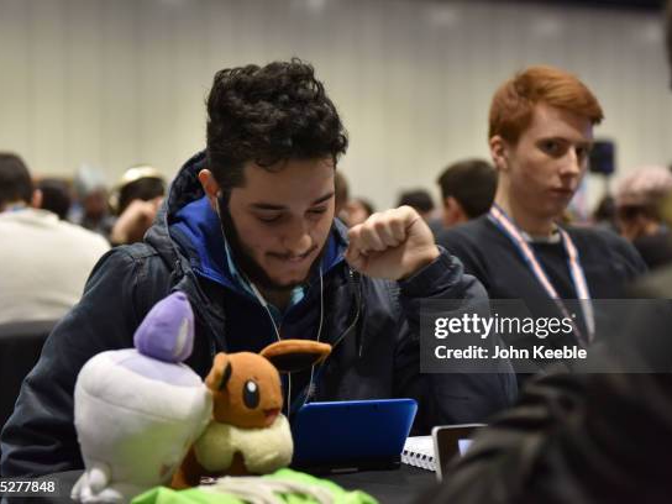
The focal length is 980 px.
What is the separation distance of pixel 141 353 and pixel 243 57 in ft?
33.1

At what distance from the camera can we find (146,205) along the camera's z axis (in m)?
4.38

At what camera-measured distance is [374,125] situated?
11510 millimetres

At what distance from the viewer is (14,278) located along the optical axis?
392cm

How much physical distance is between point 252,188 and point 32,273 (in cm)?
254

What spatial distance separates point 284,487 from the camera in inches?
41.9

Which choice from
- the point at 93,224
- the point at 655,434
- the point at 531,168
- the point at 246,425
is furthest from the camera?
the point at 93,224

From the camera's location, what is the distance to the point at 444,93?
38.8 ft

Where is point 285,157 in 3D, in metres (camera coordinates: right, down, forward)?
(-0.08, -0.16, 1.62)

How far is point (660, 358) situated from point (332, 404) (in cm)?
73

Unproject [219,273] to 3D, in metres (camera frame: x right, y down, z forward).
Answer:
(-0.20, 0.04, 1.65)

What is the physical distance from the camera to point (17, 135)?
10.2 m

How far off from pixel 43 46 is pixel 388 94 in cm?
387

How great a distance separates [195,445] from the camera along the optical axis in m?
1.16

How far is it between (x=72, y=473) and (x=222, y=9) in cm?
989

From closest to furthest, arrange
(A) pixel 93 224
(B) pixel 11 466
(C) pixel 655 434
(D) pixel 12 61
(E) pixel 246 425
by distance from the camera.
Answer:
1. (C) pixel 655 434
2. (E) pixel 246 425
3. (B) pixel 11 466
4. (A) pixel 93 224
5. (D) pixel 12 61

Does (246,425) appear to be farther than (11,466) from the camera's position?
No

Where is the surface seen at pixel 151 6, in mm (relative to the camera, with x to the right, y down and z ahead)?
(-1981, -2631, 10588)

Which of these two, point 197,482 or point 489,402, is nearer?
point 197,482

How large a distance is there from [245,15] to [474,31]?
2868 millimetres

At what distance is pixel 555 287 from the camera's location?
2844 mm

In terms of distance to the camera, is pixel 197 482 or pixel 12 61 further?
pixel 12 61

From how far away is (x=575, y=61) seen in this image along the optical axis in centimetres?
1233
